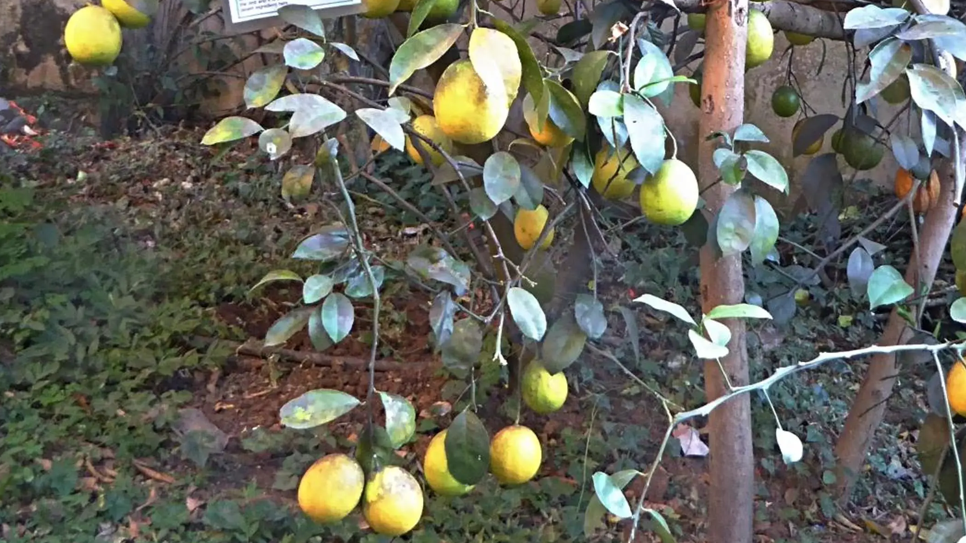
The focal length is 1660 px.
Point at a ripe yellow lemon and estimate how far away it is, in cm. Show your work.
Position in the image: (470, 104)
Opposite edges: (446, 69), (490, 139)
Size in the image = √((490 - 446)² + (139 - 69)²) = 83 px
Actual size ≈ 7.9 cm
Depth = focal length · actual size / size in the image = 1660 · 7.9 / 83 = 158.0 cm
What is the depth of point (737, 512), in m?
2.007
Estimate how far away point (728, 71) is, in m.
1.930
